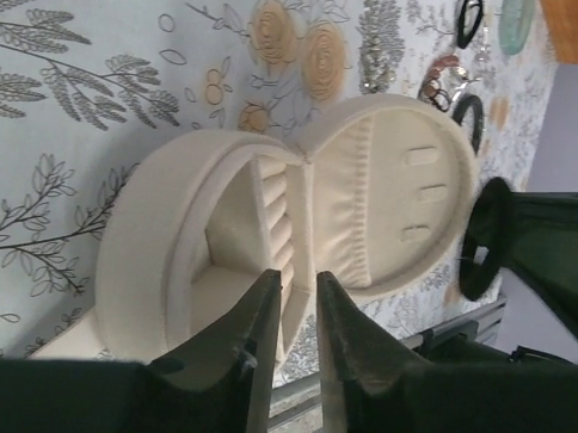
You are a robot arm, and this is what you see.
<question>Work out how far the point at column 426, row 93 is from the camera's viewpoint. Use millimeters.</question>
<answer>It's 334 millimeters away.</answer>
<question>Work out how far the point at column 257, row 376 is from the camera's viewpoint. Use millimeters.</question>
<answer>It's 86 millimeters away.</answer>
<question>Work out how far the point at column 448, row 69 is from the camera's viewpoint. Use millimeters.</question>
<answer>It's 362 millimeters away.</answer>
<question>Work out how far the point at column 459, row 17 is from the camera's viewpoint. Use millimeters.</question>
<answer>It's 350 millimeters away.</answer>
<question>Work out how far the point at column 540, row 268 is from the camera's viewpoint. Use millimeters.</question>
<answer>It's 138 millimeters away.</answer>
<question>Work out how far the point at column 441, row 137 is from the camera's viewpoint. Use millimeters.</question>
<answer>It's 215 millimeters away.</answer>
